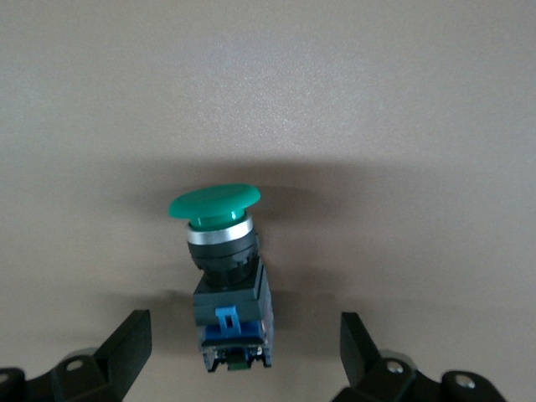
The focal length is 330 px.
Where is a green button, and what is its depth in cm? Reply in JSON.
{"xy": [213, 208], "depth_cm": 12.8}
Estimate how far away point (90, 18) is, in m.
0.15
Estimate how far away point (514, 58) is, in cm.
14.5
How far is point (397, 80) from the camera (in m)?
0.15
